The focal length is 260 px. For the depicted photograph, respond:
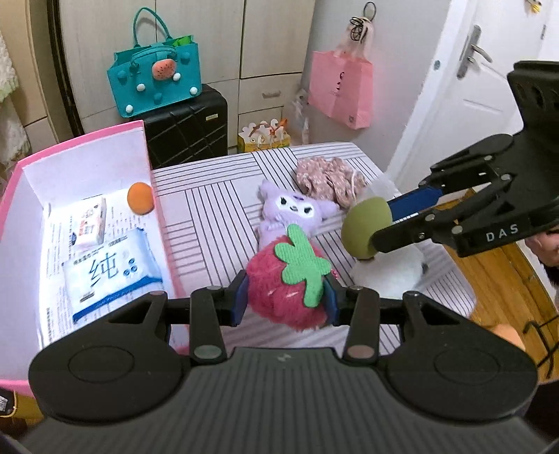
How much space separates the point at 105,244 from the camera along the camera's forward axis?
261 millimetres

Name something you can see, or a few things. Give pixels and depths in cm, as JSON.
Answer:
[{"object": "pink box", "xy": [87, 147], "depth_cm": 26.3}, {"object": "pink plush strawberry", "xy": [285, 286], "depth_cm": 13.7}, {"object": "striped bed", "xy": [209, 223], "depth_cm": 33.1}, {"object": "pink paper bag", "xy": [340, 89], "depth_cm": 90.1}, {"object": "orange ball", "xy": [140, 198], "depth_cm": 30.4}]

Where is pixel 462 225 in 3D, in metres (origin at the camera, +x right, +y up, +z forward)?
(0.102, -0.006, 0.122)

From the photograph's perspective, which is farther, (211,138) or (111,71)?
(211,138)

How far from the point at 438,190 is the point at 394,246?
66mm

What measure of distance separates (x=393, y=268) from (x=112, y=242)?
0.320 m

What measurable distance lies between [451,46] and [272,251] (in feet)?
2.845

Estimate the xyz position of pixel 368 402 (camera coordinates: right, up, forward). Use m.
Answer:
(0.017, -0.037, 0.040)

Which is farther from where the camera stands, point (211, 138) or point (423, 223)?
point (211, 138)

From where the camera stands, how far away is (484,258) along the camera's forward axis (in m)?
1.187

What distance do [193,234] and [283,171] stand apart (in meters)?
0.182

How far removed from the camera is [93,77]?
647 millimetres

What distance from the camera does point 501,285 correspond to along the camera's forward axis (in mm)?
1060

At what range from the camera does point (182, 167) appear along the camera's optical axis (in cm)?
39.3

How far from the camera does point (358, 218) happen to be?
198 mm

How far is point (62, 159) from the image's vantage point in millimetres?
250

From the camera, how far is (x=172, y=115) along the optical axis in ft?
2.491

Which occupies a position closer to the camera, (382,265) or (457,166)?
(457,166)
